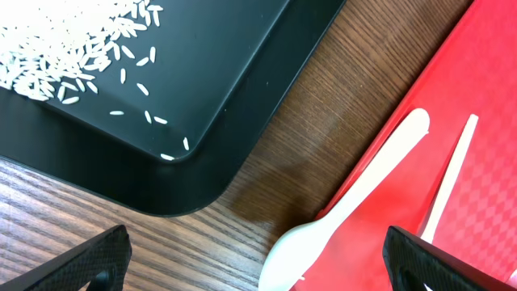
Question: The red tray at 465,85 right of the gripper? Return a boolean.
Answer: True

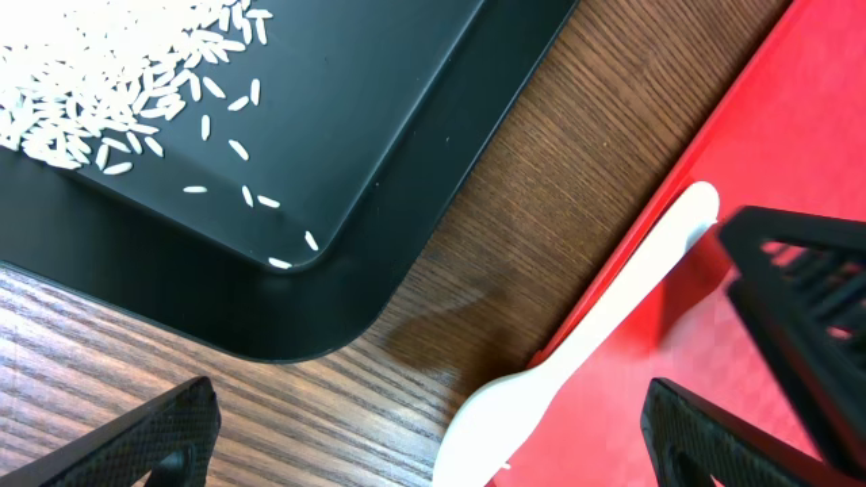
Question: The white spoon at 497,418 right of the gripper? Return a boolean.
Answer: True

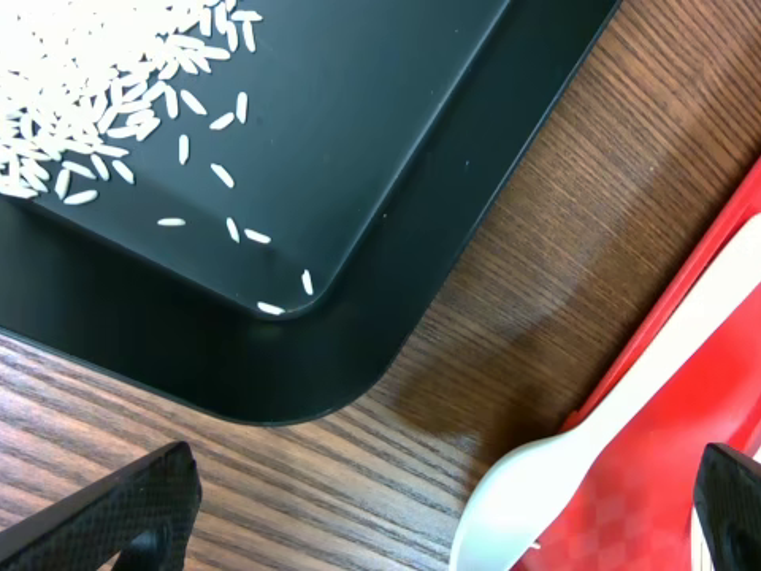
Question: The white spoon at 522,494 right of the gripper? Return a boolean.
Answer: True

